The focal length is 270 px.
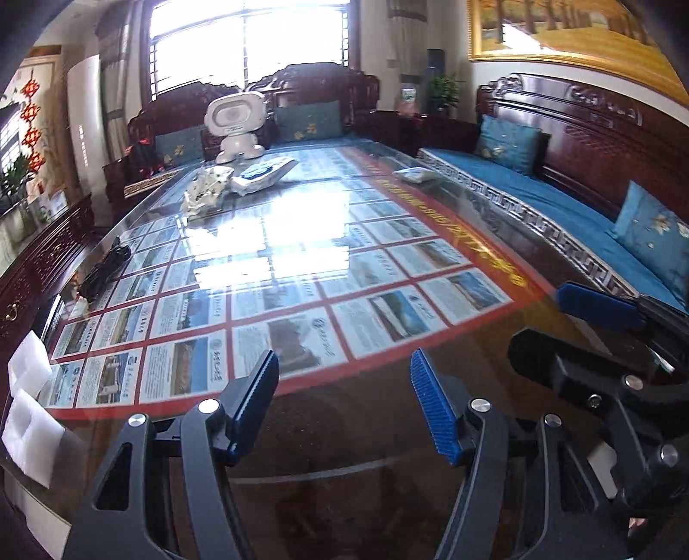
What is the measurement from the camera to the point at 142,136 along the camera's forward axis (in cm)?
145.6

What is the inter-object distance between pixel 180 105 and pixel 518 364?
2.444 meters

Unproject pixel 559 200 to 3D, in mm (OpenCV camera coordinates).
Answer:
(968, -387, 858)

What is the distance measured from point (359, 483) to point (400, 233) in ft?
1.099

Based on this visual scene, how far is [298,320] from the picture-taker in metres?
0.253

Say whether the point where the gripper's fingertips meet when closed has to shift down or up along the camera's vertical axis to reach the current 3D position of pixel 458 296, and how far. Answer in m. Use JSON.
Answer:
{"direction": "up", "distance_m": 0.024}

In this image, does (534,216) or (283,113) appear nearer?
(534,216)

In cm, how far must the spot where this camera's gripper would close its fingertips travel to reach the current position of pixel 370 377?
8.5

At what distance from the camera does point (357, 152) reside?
919 millimetres

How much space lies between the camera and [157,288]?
0.291 metres

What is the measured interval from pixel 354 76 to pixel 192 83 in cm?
131.7

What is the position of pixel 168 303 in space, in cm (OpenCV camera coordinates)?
(-21.3, 2.1, 26.8)

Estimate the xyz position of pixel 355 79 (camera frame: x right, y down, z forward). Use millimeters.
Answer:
(83, -1660, 1651)

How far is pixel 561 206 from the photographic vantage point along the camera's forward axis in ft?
2.647

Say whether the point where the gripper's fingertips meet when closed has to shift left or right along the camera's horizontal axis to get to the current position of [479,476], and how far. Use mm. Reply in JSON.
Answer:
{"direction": "right", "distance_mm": 32}

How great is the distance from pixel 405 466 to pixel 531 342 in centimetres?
12.8

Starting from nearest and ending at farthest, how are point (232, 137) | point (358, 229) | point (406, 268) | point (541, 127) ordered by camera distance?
point (406, 268)
point (358, 229)
point (232, 137)
point (541, 127)

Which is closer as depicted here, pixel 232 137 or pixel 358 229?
pixel 358 229

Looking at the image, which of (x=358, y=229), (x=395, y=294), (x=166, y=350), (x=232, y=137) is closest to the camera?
(x=166, y=350)

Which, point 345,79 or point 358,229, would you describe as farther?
point 345,79

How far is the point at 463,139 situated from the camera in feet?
4.748

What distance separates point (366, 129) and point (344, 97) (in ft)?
1.310

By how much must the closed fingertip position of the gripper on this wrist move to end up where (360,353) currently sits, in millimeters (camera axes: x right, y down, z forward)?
(13, 22, 92)

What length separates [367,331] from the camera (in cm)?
24.1

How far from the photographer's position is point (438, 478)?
0.440 feet

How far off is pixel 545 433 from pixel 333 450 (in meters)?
0.141

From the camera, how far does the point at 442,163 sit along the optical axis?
1232 mm
